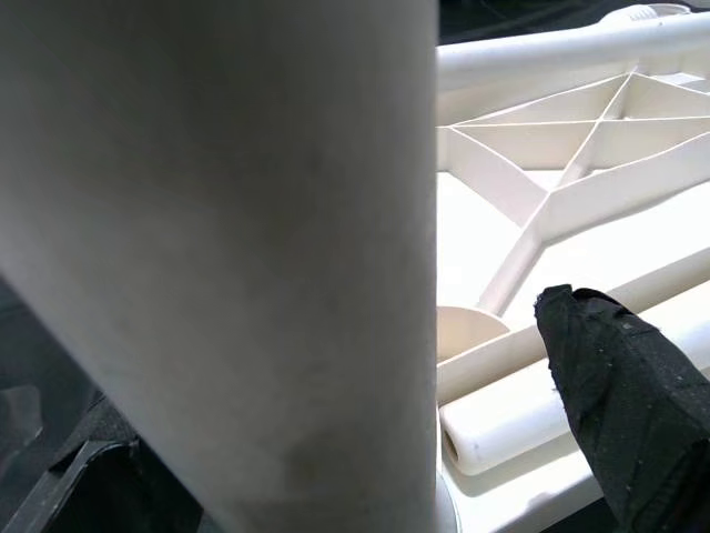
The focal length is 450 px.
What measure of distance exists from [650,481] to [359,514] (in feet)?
0.140

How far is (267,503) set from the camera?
64 mm

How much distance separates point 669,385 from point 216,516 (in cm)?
7.0

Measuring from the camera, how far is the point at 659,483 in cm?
6.2

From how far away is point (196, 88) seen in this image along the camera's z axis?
0.117 feet

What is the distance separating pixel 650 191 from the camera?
244 millimetres

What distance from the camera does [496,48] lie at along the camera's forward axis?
1.079 ft

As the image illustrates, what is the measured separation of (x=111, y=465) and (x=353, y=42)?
6.1 centimetres

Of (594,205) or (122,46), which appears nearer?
(122,46)

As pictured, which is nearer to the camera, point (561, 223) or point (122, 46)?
point (122, 46)

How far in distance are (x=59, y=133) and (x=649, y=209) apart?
0.273 meters

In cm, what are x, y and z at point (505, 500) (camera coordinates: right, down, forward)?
(4.3, 6.9, 12.8)

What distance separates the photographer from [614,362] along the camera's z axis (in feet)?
0.234

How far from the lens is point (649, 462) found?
2.53 inches

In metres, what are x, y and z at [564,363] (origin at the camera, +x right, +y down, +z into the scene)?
(0.040, 0.020, 0.085)

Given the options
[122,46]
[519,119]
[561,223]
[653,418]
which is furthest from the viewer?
[519,119]

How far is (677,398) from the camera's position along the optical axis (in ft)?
0.198

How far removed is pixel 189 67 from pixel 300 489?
55mm

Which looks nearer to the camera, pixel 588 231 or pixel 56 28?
pixel 56 28

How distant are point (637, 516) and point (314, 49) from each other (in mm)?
77

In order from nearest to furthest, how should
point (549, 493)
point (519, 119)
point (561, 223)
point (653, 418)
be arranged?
point (653, 418) < point (549, 493) < point (561, 223) < point (519, 119)

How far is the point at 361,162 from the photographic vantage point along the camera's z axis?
1.73 inches

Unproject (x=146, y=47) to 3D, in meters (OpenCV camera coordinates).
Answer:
(-0.016, -0.016, 0.034)
